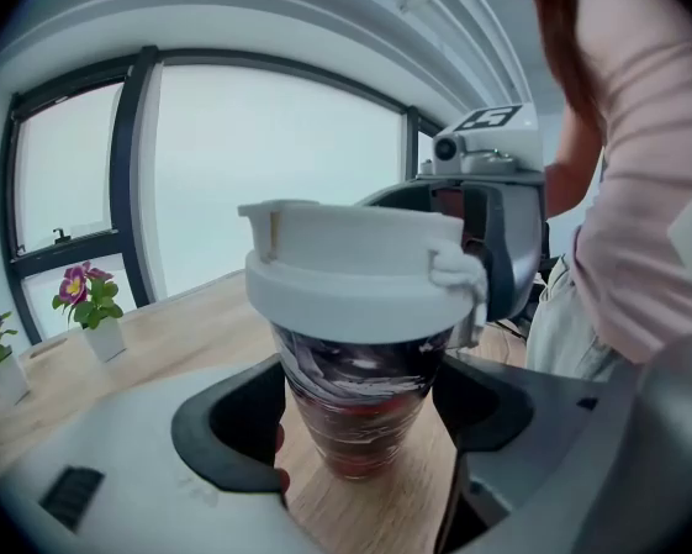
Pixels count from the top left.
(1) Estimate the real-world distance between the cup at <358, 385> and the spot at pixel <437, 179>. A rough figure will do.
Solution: Around 16 centimetres
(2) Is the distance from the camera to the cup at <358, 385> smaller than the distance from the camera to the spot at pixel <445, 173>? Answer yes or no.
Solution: Yes
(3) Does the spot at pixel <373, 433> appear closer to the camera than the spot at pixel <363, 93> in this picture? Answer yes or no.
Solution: Yes
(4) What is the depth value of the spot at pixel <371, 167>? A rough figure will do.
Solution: Around 111 centimetres
